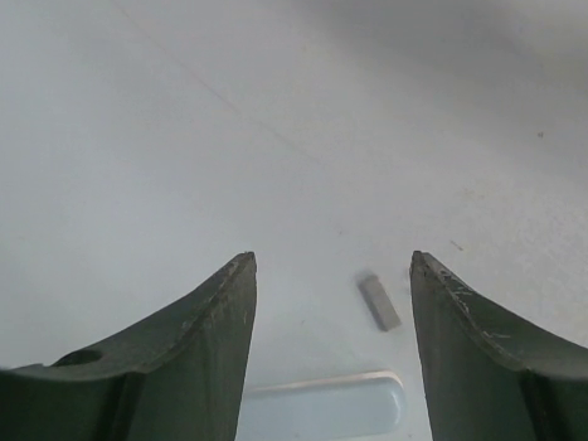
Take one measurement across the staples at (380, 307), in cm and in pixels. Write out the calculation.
Real size ≈ 4.2 cm
Opposite edges: (363, 272), (391, 329)
Size in pixels = sqrt((391 - 363)^2 + (329 - 272)^2) = 64 px
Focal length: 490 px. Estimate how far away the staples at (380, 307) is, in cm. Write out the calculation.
Distance from the camera = focal length * real size / size in pixels = 490 * 4.2 / 64 = 32.2 cm
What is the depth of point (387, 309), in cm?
32.7
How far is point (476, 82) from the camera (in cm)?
36.9
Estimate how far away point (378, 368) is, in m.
0.32
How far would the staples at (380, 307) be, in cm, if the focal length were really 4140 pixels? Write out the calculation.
Distance from the camera = focal length * real size / size in pixels = 4140 * 4.2 / 64 = 271.7 cm
